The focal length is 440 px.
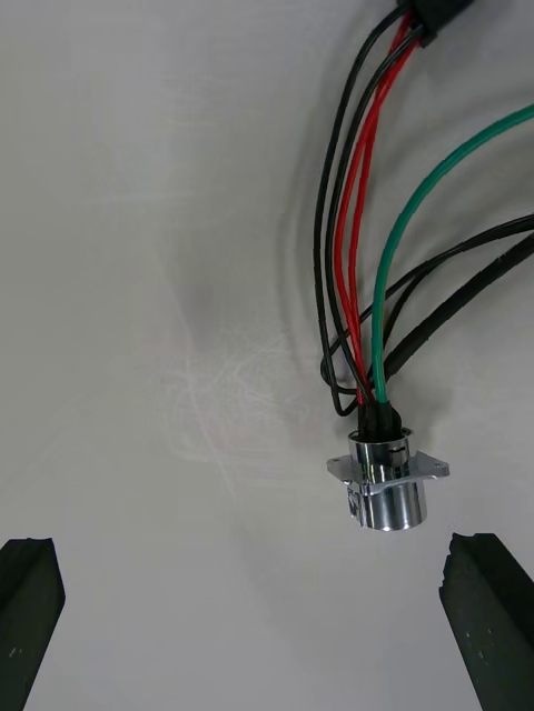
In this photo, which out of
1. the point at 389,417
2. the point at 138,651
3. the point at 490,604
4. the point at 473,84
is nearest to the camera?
the point at 490,604

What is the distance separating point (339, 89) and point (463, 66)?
0.031m

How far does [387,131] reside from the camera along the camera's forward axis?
0.388 ft

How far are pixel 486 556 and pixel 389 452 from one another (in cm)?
4.7

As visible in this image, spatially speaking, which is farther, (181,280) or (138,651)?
(138,651)

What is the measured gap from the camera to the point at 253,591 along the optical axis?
202mm

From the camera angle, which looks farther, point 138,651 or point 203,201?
point 138,651

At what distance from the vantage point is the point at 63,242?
14.3 centimetres

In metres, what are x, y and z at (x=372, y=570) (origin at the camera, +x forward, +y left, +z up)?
(0.187, -0.047, -0.094)

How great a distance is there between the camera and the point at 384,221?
0.128 meters

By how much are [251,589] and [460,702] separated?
0.125 metres

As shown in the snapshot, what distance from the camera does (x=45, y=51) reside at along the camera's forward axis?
12.0cm

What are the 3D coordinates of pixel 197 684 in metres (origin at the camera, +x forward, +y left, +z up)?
(0.239, 0.036, -0.184)

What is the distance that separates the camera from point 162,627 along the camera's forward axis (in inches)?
8.71

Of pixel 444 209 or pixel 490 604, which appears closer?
pixel 490 604

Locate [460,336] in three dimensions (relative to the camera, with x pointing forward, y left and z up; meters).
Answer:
(0.140, -0.063, 0.006)

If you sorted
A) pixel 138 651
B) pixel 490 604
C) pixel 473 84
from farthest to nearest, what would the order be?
pixel 138 651 → pixel 473 84 → pixel 490 604

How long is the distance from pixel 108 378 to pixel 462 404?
12.7 cm

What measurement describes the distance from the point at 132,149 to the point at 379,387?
0.103m

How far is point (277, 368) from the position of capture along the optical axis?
0.500ft

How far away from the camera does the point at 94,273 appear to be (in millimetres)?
146

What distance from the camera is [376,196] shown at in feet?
0.412
